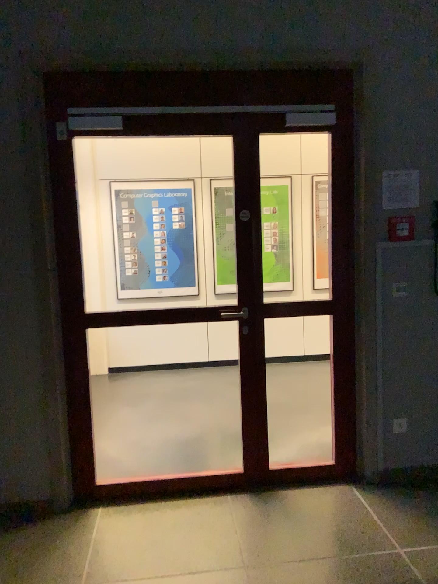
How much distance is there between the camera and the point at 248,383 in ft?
9.27

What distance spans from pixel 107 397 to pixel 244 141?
2958 millimetres

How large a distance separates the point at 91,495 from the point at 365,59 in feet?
9.43

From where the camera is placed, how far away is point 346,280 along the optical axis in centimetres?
278

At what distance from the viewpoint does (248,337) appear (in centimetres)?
281

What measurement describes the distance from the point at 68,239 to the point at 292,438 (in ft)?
7.04

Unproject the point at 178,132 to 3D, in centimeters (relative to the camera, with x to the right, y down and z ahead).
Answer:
(-22, -82, 260)

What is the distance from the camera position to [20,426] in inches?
105

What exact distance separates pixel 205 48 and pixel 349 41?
0.79 meters

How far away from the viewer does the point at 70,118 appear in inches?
101

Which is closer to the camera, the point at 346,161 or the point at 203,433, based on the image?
the point at 346,161

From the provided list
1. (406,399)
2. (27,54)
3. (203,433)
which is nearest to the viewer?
(27,54)

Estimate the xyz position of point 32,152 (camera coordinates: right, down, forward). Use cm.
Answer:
(-99, -70, 257)

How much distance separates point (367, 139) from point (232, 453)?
86.6 inches

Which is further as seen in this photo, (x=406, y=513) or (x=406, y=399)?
(x=406, y=399)

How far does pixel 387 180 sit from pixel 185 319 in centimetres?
139

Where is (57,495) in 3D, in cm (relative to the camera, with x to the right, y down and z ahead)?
(-90, 117, 271)

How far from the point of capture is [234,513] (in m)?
2.61

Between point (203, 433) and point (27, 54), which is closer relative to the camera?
point (27, 54)

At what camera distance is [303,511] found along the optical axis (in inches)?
103

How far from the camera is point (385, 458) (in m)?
2.90

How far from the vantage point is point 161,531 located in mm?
2477

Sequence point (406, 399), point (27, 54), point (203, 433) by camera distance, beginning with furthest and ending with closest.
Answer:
1. point (203, 433)
2. point (406, 399)
3. point (27, 54)
